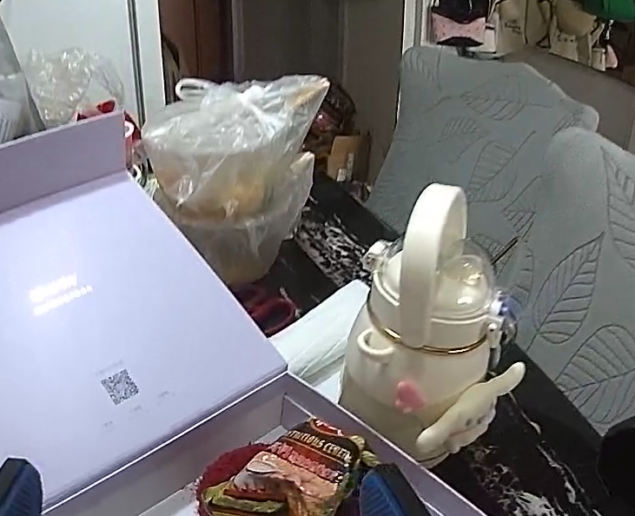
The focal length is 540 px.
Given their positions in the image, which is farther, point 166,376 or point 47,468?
point 166,376

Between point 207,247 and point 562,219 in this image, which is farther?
point 562,219

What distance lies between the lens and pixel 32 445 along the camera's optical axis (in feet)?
0.858

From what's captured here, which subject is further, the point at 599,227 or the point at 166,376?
the point at 599,227

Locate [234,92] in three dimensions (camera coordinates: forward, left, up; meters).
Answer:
(0.479, 0.072, 0.156)

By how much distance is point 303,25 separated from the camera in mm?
2896

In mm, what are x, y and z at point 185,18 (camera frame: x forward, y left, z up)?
(3522, 865, 1763)

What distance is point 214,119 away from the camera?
0.455 metres

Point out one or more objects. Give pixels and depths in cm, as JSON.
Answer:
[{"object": "dark marbled table", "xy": [538, 503], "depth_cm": 35.0}]

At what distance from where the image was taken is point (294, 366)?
420mm

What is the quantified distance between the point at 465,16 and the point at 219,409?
1869 millimetres

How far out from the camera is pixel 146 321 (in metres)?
0.345

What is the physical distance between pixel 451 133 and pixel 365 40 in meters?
1.549

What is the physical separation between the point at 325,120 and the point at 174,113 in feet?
6.944

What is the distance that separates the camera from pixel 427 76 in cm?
95.6

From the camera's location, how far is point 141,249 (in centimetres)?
38.3

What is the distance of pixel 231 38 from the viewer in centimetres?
369.2

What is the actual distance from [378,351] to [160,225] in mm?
201
